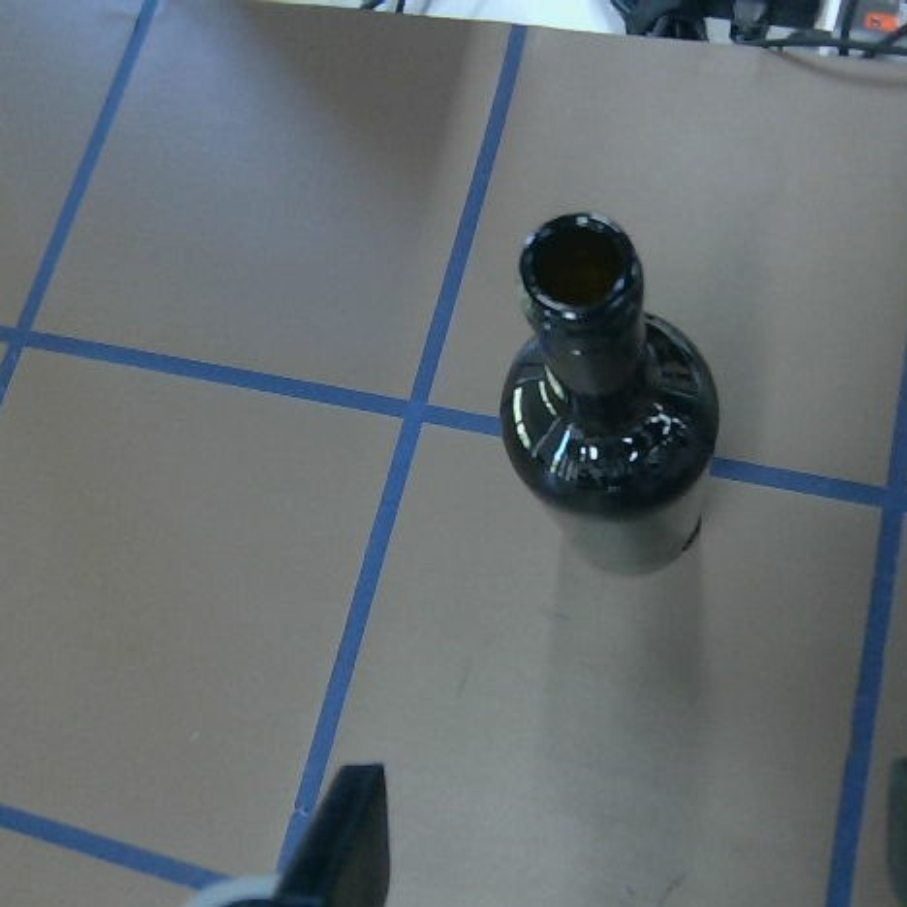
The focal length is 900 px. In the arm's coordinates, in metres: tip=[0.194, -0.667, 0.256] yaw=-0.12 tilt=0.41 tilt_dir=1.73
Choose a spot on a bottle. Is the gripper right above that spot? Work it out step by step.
Bottle: at (607, 415)
Spot straight below the gripper: (661, 756)
Error right in the picture: about -0.007 m
Error up in the picture: about 0.093 m
Picture right, in the arm's axes = (cos(yaw), sin(yaw)) = (cos(-0.12), sin(-0.12)) = (0.993, -0.120)
Picture up, in the arm's axes = (-sin(yaw), cos(yaw)) = (0.120, 0.993)
Move = error right * picture right + error up * picture up = -0.007 * (0.993, -0.120) + 0.093 * (0.120, 0.993) = (0.004, 0.093) m
Goal = tip + move = (0.194, -0.667) + (0.004, 0.093) = (0.198, -0.574) m
Distance to move = sqrt(0.004^2 + 0.093^2) = 0.093 m
Lined up (within 0.02 m)? 0.093 >= 0.02, so no
